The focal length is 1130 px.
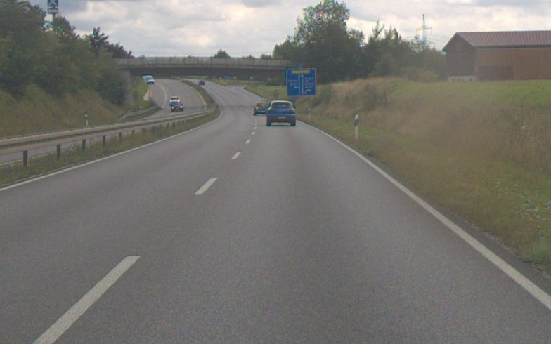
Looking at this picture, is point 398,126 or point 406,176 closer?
point 406,176

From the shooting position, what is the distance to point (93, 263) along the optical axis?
36.0 ft

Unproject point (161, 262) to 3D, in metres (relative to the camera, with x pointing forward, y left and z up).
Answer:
(11.08, 1.09, -0.82)

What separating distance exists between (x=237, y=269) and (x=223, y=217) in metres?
4.73

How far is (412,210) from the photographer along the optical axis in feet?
53.0

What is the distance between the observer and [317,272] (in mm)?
10332

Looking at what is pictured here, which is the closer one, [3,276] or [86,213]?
[3,276]

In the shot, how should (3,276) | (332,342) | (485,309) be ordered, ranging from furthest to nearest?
(3,276) → (485,309) → (332,342)

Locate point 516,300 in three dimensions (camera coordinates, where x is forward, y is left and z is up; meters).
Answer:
(8.84, -1.88, -0.96)

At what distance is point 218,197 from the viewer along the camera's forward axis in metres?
18.5

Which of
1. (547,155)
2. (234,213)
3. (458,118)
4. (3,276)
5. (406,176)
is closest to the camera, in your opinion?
(3,276)

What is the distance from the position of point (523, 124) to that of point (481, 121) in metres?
5.81

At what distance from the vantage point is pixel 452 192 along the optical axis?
1887 centimetres

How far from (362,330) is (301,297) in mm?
1296

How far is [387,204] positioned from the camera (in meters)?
17.2

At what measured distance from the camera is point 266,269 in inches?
417

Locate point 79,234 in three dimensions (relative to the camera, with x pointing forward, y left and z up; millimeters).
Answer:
(13424, 2283, -690)

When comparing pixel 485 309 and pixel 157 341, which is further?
pixel 485 309

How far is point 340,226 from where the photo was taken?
14287 millimetres

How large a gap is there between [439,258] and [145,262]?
9.51 ft

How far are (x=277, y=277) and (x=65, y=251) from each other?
2.92 metres

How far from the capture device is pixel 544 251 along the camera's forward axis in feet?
36.8

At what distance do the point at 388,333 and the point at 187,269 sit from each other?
3.41 meters
